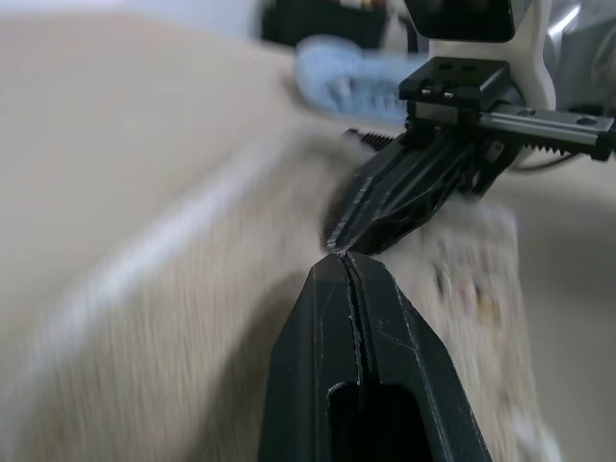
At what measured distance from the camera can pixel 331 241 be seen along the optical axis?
0.459 ft

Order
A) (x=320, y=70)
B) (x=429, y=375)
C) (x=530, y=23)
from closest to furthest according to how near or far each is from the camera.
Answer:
(x=429, y=375) < (x=530, y=23) < (x=320, y=70)

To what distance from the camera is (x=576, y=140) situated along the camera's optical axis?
13.4 centimetres

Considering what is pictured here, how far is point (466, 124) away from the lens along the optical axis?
0.153 meters

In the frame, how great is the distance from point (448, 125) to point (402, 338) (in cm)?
12.0

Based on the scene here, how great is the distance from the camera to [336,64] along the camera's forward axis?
1.252ft

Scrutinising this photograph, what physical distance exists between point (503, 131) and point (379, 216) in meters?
0.061

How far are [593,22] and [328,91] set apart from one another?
232 mm

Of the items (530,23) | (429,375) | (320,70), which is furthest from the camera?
(320,70)

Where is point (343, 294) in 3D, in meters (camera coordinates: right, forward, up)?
(0.006, 0.073, -0.011)

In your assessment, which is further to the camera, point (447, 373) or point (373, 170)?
point (373, 170)

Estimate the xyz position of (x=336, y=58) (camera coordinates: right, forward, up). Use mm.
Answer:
(28, 401, 188)

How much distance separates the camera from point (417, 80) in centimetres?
16.2

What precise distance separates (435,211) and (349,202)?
3.7cm

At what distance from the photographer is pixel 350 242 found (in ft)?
0.449

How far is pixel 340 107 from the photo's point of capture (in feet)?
1.255

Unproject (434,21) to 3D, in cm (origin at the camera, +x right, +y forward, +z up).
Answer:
(4.7, 14.2, 8.1)

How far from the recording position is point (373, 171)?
15.8 cm

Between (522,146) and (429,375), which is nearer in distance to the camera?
(429,375)

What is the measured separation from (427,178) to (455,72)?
0.045m

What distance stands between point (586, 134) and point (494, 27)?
0.165 feet

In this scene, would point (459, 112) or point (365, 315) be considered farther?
point (459, 112)

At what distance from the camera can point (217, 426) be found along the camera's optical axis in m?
0.084
